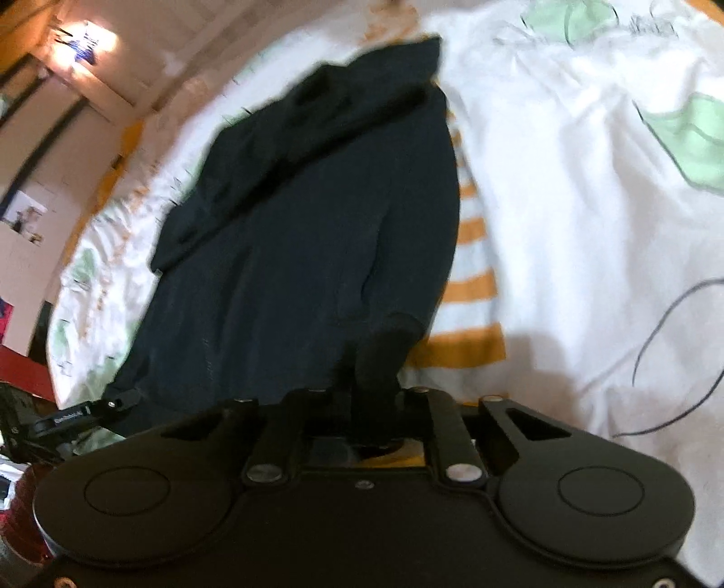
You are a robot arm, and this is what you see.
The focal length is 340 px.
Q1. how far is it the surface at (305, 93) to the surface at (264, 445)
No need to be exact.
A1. About 0.37 m apart.

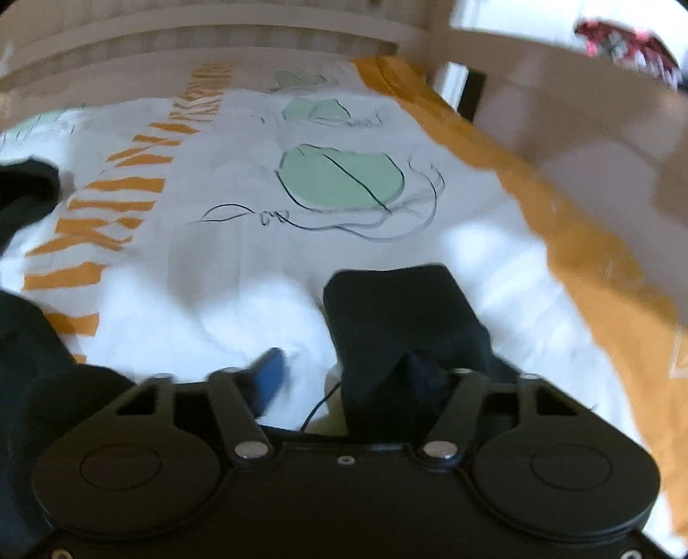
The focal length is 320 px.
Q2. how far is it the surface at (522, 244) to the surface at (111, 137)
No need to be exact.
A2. About 0.49 m apart.

